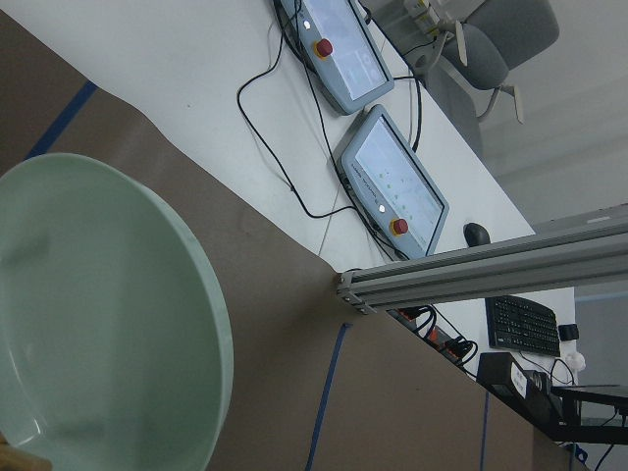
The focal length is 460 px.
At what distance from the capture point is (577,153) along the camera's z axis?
2323 millimetres

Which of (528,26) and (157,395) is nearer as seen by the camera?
(157,395)

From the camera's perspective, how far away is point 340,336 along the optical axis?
0.596 meters

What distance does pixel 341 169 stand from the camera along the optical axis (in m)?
0.835

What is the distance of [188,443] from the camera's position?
0.226 metres

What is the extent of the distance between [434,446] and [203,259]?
622 mm

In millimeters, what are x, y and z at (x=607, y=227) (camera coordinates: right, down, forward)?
(254, -10, 394)

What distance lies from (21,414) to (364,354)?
43.2cm

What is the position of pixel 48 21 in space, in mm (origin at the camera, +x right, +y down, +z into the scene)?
(-304, -248, 518)

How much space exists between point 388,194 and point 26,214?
0.702 meters

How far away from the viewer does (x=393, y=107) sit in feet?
3.349

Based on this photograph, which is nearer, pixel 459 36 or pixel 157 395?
pixel 157 395

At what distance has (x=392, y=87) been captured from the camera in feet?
3.172

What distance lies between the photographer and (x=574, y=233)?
41.2 centimetres

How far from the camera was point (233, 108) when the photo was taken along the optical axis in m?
0.688

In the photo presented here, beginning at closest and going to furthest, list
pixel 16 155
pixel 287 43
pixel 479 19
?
pixel 16 155 → pixel 287 43 → pixel 479 19

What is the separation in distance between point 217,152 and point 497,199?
94.6 cm

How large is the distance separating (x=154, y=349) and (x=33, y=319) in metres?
0.084

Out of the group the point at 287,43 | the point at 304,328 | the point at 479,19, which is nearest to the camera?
the point at 304,328

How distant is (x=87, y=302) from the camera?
0.250 m

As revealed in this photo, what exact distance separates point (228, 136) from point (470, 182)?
774mm

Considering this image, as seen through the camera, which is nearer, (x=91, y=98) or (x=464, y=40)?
(x=91, y=98)

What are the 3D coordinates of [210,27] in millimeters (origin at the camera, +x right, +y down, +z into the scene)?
(-157, -318, 689)
